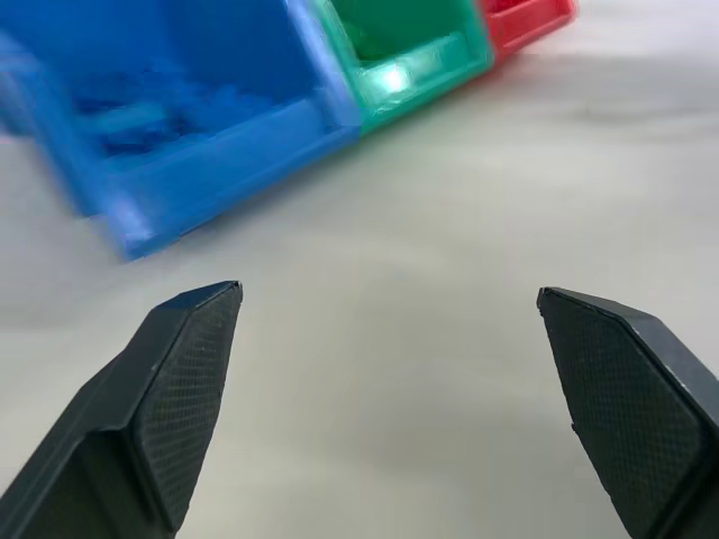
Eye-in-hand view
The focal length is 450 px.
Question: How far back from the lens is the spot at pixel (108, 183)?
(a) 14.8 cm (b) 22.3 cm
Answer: a

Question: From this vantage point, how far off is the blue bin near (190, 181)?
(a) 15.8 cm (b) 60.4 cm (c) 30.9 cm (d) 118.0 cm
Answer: a

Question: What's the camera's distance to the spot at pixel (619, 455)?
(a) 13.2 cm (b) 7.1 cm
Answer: b

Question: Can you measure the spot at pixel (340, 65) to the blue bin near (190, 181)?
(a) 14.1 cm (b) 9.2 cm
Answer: b

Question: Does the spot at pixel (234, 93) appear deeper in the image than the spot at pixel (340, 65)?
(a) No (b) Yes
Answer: b

